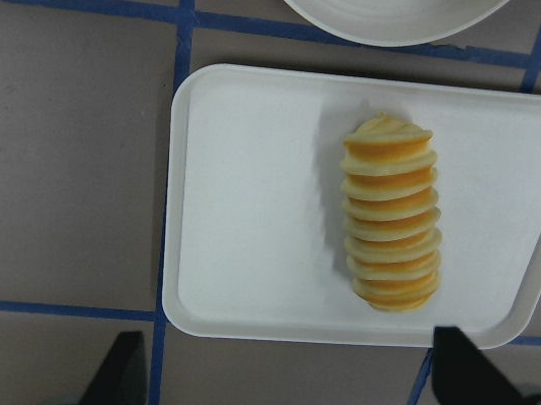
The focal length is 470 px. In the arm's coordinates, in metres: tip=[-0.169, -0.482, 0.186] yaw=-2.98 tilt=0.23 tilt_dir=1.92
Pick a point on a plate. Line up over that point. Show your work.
Plate: pixel (256, 270)
Where the gripper would land: (254, 161)
Gap right in the image: about -0.001 m
Gap up in the image: about -0.093 m
Image right, in the arm's axes = (cos(yaw), sin(yaw)) = (cos(-2.98), sin(-2.98)) = (-0.987, -0.161)
Image up, in the arm's axes = (-sin(yaw), cos(yaw)) = (0.161, -0.987)
Move = gap right * image right + gap up * image up = -0.001 * (-0.987, -0.161) + (-0.093) * (0.161, -0.987) = (-0.014, 0.092) m
Target = tip + move = (-0.169, -0.482) + (-0.014, 0.092) = (-0.183, -0.390) m
Length of the move = sqrt((-0.014)^2 + 0.092^2) = 0.093 m
Lined up before moving (within 0.02 m)? 0.093 >= 0.02, so no
